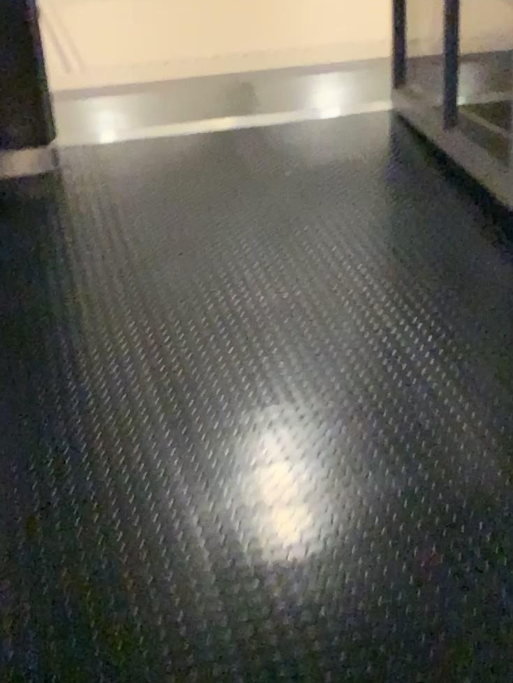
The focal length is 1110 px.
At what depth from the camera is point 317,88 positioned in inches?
178

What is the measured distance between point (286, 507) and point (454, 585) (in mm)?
376

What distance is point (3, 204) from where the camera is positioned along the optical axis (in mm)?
3486

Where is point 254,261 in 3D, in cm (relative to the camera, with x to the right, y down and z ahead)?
(0, -22, 311)

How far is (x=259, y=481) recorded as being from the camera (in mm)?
2226

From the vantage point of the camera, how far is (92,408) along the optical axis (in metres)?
2.49

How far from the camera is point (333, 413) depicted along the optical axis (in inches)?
95.3

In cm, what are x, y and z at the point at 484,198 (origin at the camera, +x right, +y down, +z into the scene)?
(72, -45, 347)

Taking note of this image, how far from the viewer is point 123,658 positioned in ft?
5.93

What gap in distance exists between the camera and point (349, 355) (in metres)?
2.63

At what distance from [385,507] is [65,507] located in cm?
61

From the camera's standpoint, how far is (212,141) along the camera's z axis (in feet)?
14.2

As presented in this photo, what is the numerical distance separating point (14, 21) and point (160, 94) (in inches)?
39.5

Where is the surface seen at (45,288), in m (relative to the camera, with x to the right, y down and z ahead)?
(-0.56, -0.14, 2.97)

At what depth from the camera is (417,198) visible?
11.5 feet
